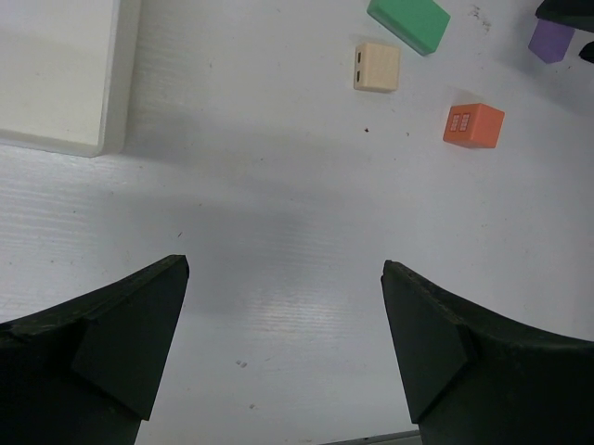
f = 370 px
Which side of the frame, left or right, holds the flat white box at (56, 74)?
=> left
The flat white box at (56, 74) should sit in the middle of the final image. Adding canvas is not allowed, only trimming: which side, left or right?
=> right
